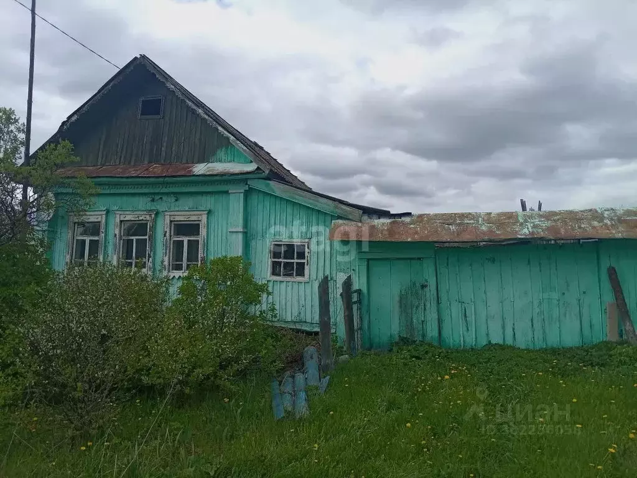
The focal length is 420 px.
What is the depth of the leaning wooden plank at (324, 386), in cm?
477.0
